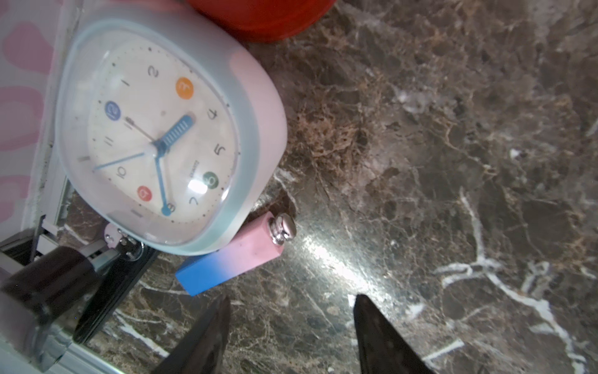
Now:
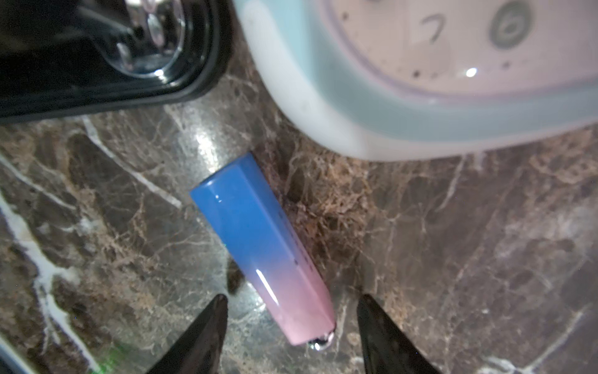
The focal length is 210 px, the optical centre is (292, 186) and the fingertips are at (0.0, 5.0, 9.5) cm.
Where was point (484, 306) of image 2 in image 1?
[387, 240]
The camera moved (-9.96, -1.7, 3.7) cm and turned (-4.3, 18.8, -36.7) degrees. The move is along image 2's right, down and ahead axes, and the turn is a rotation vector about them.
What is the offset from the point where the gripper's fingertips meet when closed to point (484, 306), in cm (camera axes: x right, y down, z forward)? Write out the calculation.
Match in image 1: (387, 240)
Lens distortion: small
Corrected for the turn = (387, 240) rotated by (4.3, -18.8, 36.7) degrees = (274, 243)
Parallax in x = 274 - 484 = -210 px
Pixels from centre = 274 - 292 = -18 px
Depth = (focal length * move right - pixels from centre * move ahead) / parallax = (210 * (-9.96) - (-18) * 3.7) / (-210) = (-2091.6 - (-66.6)) / (-210) = -2025 / (-210) = 9.6 cm
Right of the camera ~ 8.9 cm
Down from the camera ~ 5.2 cm
From the fingertips = (right, down, depth) - fingertips = (8.9, 5.2, 9.6) - (0.0, 5.0, 9.5) = (8.9, 0.2, 0.1) cm
Between the fingers? no
